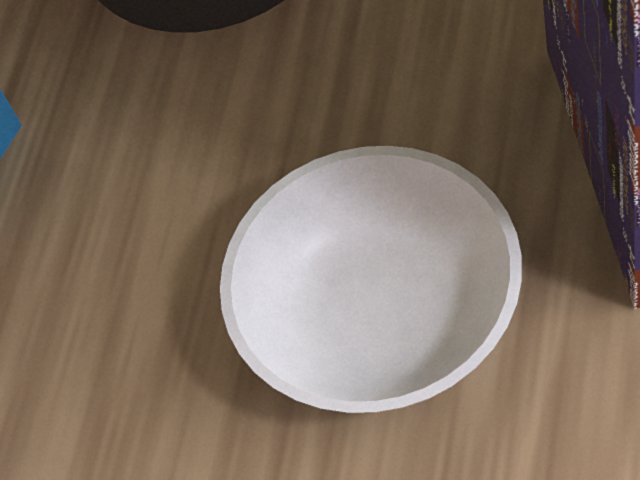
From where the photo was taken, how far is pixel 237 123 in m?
0.463

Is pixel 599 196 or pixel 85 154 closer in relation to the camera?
pixel 599 196

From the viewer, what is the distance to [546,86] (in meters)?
0.450

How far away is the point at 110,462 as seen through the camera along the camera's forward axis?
413 mm

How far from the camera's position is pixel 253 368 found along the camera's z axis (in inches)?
15.53

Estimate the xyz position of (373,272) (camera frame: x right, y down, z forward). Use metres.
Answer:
(0.015, 0.009, 0.424)

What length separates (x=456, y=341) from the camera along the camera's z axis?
1.335 feet

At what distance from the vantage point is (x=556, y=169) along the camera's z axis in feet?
1.428

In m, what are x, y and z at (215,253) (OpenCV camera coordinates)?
(-0.030, 0.004, 0.441)

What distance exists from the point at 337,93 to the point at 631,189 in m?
0.125

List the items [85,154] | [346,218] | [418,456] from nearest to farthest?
[418,456]
[346,218]
[85,154]

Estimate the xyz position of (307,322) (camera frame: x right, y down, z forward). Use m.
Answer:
(-0.003, 0.023, 0.420)

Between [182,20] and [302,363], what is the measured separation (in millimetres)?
129

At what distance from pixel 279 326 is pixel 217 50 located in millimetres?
106

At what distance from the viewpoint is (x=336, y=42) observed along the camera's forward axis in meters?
0.472

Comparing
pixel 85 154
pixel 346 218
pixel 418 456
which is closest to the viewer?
pixel 418 456

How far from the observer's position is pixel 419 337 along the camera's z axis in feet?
1.350

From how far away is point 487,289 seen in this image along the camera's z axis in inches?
16.03

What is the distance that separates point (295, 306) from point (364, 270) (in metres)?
0.022

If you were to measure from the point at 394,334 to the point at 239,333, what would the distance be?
4.3 cm

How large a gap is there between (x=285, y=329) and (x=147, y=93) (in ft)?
0.332
